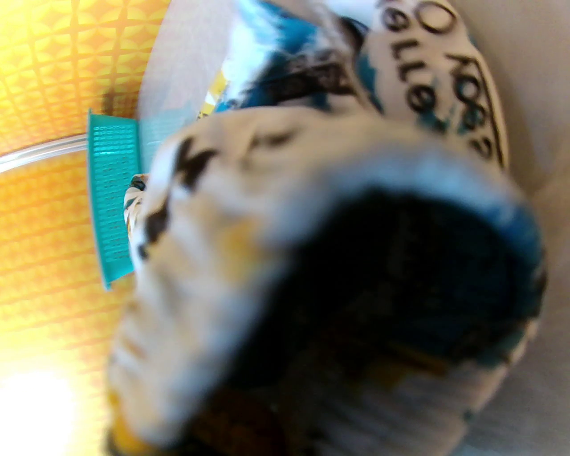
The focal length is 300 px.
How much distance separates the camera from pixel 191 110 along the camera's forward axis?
19.8 cm

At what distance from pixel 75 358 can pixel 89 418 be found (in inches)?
7.40

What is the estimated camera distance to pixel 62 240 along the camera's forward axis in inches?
22.21

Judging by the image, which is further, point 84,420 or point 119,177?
point 84,420

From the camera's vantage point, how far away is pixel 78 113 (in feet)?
1.54

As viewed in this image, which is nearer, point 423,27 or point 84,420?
point 423,27

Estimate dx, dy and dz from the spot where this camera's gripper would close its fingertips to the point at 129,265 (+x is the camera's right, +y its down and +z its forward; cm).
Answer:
(-28.0, -0.8, 38.7)

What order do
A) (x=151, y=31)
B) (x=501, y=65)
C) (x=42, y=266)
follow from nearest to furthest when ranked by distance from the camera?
(x=501, y=65)
(x=151, y=31)
(x=42, y=266)

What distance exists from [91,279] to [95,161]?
0.33 meters

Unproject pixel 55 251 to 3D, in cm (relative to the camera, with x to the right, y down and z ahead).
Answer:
(-55.7, 2.2, 55.3)

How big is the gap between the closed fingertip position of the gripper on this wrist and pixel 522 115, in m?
0.10

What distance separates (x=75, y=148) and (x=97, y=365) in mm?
553

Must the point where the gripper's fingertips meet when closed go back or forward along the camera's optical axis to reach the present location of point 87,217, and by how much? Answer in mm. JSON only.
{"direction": "forward", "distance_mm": 514}

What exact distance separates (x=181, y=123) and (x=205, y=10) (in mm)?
99

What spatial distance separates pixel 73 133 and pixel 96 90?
20.5cm

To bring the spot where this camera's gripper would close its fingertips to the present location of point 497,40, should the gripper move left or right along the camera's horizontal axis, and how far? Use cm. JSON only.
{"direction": "right", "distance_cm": 4.3}

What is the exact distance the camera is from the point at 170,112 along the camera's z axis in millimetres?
248

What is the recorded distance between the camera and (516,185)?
46 millimetres

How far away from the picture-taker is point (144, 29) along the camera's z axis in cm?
30.3

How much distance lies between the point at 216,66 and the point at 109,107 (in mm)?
516

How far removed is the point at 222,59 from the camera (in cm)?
14.5

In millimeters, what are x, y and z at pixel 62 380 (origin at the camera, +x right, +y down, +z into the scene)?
(-580, 357, 532)

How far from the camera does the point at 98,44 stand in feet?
0.96

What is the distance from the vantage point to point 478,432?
5.6 centimetres

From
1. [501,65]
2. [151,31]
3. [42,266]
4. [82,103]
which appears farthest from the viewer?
[42,266]

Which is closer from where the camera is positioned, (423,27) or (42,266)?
(423,27)

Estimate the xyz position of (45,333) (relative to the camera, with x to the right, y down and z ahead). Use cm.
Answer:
(-60.1, 22.7, 52.1)
